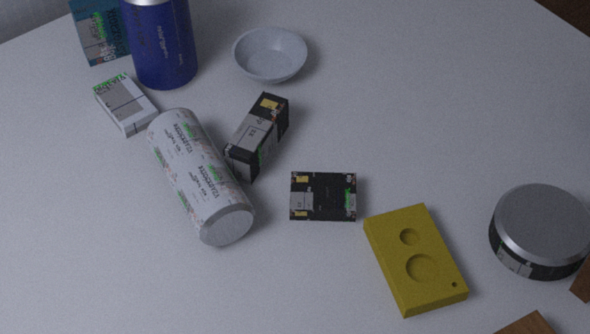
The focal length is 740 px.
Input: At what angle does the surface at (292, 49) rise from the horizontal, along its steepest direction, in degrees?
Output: Approx. 52 degrees
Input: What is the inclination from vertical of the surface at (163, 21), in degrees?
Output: Approx. 0 degrees
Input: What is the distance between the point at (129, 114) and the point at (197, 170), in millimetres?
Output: Approx. 131 mm
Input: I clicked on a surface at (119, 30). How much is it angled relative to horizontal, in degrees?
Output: Approx. 90 degrees
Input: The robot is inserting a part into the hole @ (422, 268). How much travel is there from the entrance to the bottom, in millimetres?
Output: Approx. 7 mm
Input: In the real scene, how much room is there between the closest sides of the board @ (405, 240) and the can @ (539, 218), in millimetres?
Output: Approx. 41 mm
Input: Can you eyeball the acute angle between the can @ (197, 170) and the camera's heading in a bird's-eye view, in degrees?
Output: Approx. 28 degrees
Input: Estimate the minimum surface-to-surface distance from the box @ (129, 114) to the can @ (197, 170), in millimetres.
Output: Approx. 30 mm
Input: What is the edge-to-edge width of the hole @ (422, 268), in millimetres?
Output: Approx. 29 mm
